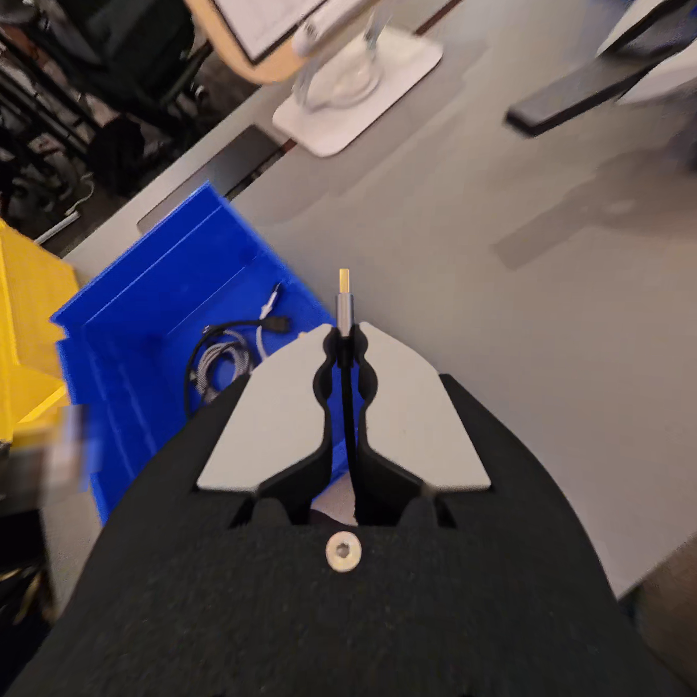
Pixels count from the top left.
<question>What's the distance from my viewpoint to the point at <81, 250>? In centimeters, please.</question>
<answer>50.3 centimeters</answer>
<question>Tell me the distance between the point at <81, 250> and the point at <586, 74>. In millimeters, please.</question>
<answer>697 millimeters</answer>
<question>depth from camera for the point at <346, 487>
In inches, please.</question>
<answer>10.5 inches</answer>
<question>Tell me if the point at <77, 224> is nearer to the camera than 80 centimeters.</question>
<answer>No</answer>
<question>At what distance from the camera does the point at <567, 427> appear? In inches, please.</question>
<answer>9.3 inches</answer>
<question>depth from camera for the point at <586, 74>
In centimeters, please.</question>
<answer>21.3 centimeters</answer>
